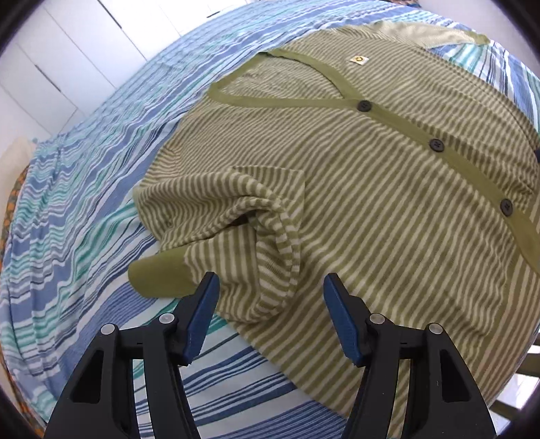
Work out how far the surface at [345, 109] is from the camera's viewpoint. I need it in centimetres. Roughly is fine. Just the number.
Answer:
19
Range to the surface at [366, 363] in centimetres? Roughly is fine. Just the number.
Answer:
6
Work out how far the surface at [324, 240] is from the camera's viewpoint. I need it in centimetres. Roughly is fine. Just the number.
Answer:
15
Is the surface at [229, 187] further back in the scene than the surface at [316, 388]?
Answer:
Yep
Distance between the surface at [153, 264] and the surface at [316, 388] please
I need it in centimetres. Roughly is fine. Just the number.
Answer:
16
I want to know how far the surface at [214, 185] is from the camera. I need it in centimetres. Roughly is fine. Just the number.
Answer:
17
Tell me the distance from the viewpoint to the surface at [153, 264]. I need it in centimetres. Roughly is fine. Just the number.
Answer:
17
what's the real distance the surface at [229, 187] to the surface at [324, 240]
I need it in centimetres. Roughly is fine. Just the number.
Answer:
8
